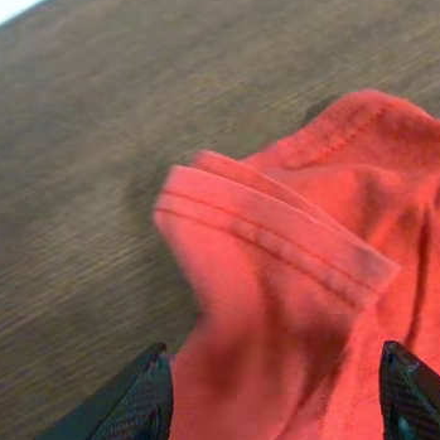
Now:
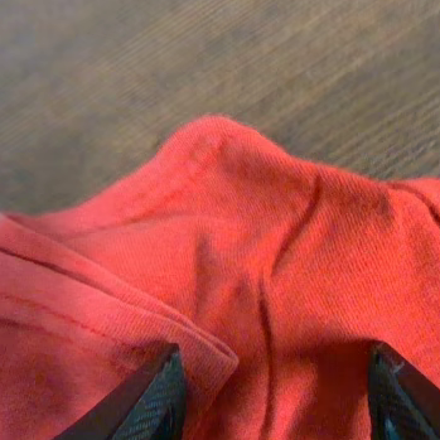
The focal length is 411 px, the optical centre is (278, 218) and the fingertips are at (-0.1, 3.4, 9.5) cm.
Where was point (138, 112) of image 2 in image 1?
[293, 82]
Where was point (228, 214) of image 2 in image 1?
[388, 165]
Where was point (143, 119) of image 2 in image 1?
[297, 88]
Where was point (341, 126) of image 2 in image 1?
out of view
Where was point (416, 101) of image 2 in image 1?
out of view
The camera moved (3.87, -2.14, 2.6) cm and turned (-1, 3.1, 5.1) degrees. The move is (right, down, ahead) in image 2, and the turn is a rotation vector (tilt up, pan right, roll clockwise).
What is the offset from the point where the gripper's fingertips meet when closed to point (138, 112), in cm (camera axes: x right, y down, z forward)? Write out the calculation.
Match in image 1: (293, 82)
Lens distortion: small
Without the rotation = (293, 82) rotated by (1, -3.1, -5.1) degrees = (258, 74)
Disparity in x = 258 - 138 = 120 px
Pixels from centre = 258 - 278 = -20 px
Depth = (focal length * move right - pixels from centre * move ahead) / disparity = (411 * 3.87 - (-20) * 2.6) / 120 = (1590.57 - (-52)) / 120 = 1642.57 / 120 = 13.7 cm
Right of the camera = (x - centre x) * depth / focal length = (138 - 278) * 13.7 / 411 = -4.7 cm
Down from the camera = (y - centre y) * depth / focal length = (112 - 218) * 13.7 / 411 = -3.5 cm
Offset = (right, down, depth) - fingertips = (-4.7, -3.5, 13.7) - (-0.1, 3.4, 9.5) = (-4.6, -6.9, 4.2) cm
Would the fingertips close on that exact spot? no
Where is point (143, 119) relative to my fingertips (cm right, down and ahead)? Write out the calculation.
Match in image 1: (297, 88)
Lens distortion: small
Without the rotation = (297, 88) rotated by (1, -3.1, -5.1) degrees = (263, 80)
Disparity in x = 263 - 143 = 120 px
Pixels from centre = 263 - 278 = -15 px
Depth = (focal length * move right - pixels from centre * move ahead) / disparity = (411 * 3.87 - (-15) * 2.6) / 120 = (1590.57 - (-39)) / 120 = 1629.57 / 120 = 13.6 cm
Right of the camera = (x - centre x) * depth / focal length = (143 - 278) * 13.6 / 411 = -4.5 cm
Down from the camera = (y - centre y) * depth / focal length = (119 - 218) * 13.6 / 411 = -3.3 cm
Offset = (right, down, depth) - fingertips = (-4.5, -3.3, 13.6) - (-0.1, 3.4, 9.5) = (-4.4, -6.7, 4.1) cm
Would the fingertips close on that exact spot? no
